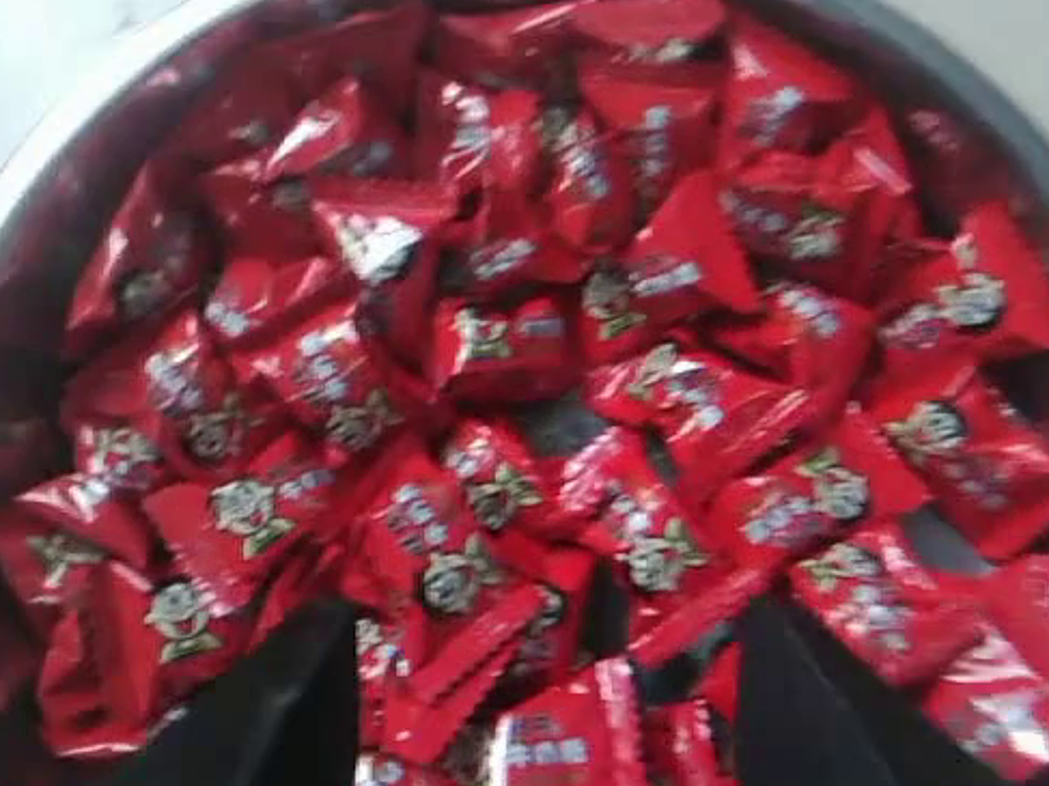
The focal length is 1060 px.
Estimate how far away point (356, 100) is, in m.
0.208
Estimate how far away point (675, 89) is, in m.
0.215
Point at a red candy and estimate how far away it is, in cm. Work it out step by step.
Location: (1002, 483)
Endpoints: (934, 494), (1013, 412)
Apparent size = sqrt((1013 - 934)^2 + (494 - 412)^2) = 114 px
Actual size: about 2.2 cm
Depth = focal length * actual size / apparent size = 1060 * 2.2 / 114 = 20.5 cm
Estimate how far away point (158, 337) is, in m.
0.213
